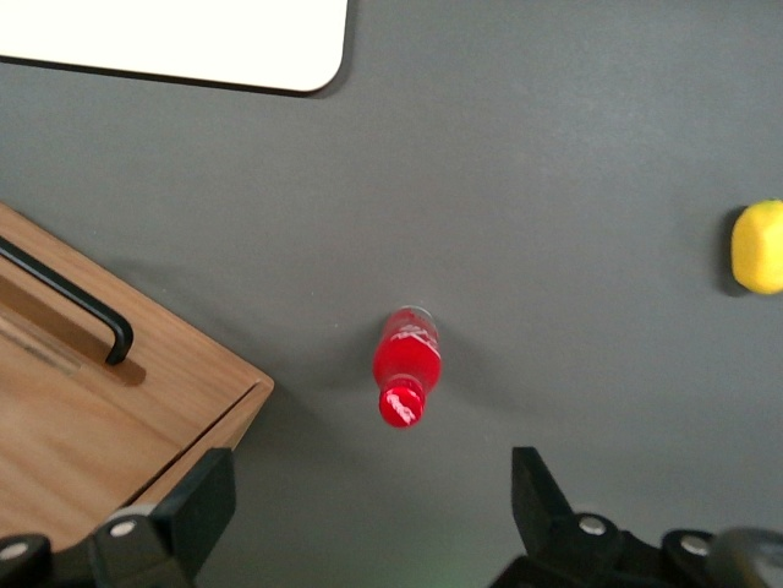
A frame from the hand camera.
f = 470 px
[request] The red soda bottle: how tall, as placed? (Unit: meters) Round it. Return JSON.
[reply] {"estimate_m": 0.19}
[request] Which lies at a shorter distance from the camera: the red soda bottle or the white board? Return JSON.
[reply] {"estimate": "red soda bottle"}
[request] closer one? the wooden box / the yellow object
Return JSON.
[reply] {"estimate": "wooden box"}
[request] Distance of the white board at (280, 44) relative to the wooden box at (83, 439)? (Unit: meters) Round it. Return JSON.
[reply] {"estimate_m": 0.35}
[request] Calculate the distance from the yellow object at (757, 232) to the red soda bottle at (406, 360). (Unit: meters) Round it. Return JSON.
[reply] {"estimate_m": 0.33}
